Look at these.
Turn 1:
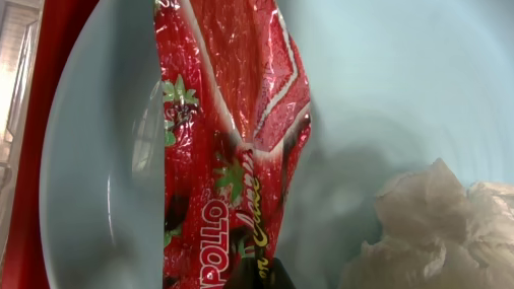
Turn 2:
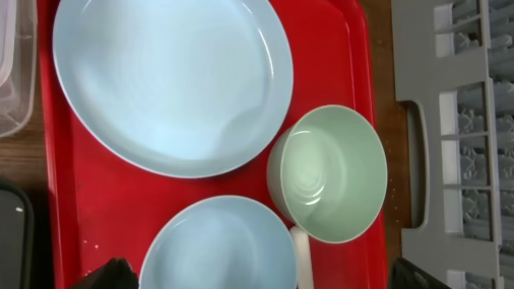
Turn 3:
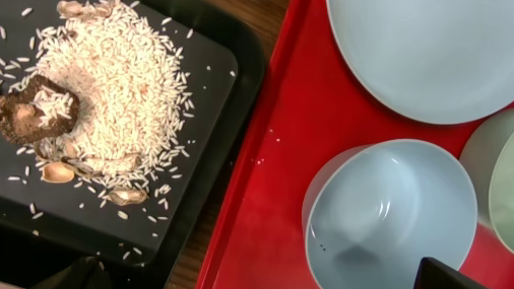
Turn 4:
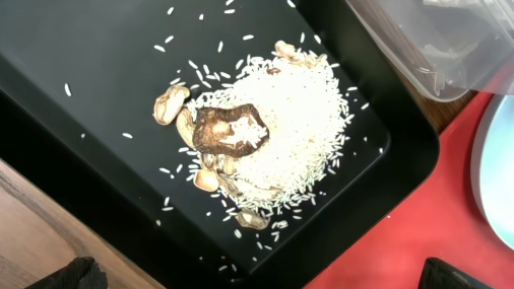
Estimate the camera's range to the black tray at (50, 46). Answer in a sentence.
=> The distance between the lens and the black tray at (50, 46) is 7.7 in.
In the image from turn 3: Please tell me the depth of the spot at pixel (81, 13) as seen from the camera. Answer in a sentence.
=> From the lens, the spot at pixel (81, 13) is about 7.8 in away.
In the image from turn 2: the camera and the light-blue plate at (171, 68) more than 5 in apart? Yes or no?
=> Yes
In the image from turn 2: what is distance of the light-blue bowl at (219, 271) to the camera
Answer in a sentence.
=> The z-distance from the camera to the light-blue bowl at (219, 271) is 10.6 in.
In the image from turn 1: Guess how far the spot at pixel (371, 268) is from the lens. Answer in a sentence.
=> Measured from the camera, the spot at pixel (371, 268) is 4.4 in away.
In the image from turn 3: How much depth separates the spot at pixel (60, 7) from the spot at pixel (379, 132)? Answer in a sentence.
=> Behind the spot at pixel (60, 7), at a greater camera distance, sits the spot at pixel (379, 132), by 1.9 in.
